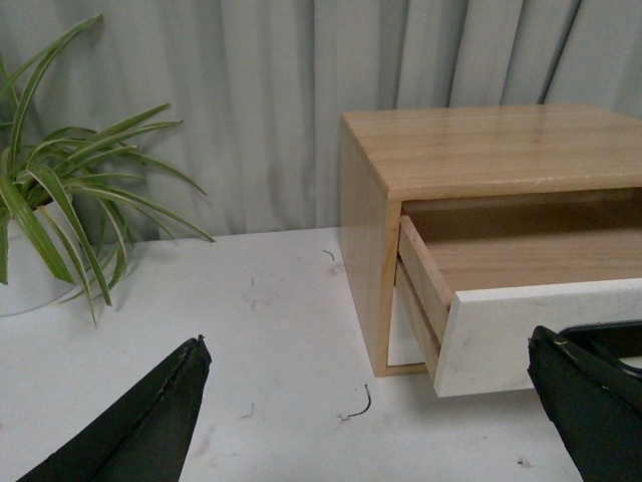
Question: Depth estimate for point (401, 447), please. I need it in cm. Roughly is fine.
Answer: About 34 centimetres.

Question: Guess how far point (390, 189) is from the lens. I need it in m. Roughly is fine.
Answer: About 0.30 metres.

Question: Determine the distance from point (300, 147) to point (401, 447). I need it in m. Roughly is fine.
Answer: About 0.41 metres.

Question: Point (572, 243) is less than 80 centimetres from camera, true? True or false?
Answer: True.

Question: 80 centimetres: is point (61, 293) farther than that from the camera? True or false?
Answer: False.

